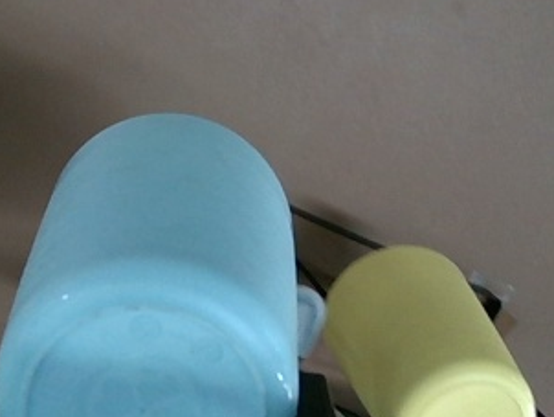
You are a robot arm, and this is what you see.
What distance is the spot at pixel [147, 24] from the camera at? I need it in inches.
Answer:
14.4 inches
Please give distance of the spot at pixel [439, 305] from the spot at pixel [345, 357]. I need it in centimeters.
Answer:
5.1 centimeters
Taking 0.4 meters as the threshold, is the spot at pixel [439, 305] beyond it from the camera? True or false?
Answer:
false
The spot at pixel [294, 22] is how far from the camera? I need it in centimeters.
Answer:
38.5 centimeters
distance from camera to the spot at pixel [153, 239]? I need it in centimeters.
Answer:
13.1 centimeters
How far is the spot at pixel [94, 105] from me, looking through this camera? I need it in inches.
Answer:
14.7 inches
